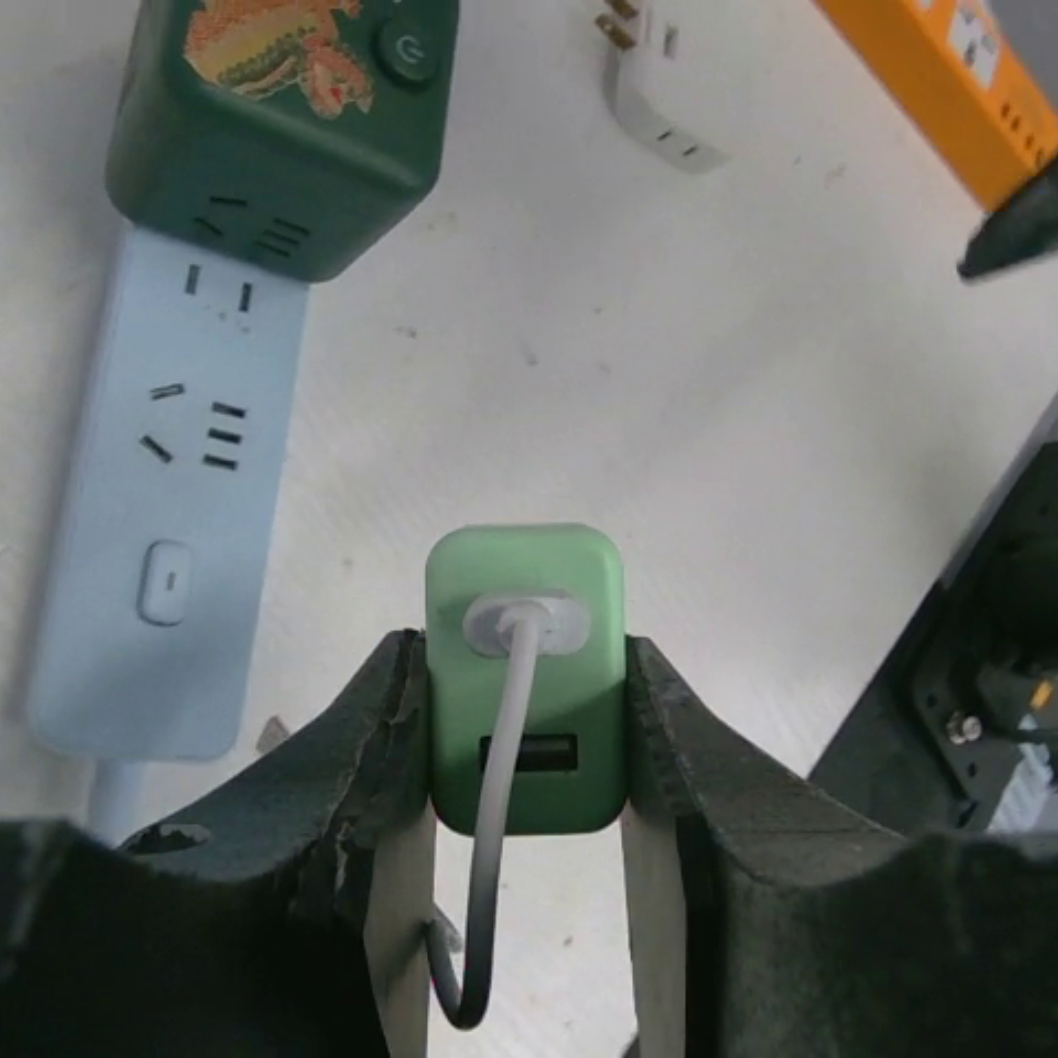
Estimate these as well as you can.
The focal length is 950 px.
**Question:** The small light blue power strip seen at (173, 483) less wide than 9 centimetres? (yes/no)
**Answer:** Yes.

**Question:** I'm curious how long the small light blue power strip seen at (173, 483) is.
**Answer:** Around 11.6 centimetres long.

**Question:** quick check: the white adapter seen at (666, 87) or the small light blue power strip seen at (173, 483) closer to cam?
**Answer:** It looks like the small light blue power strip is nearer.

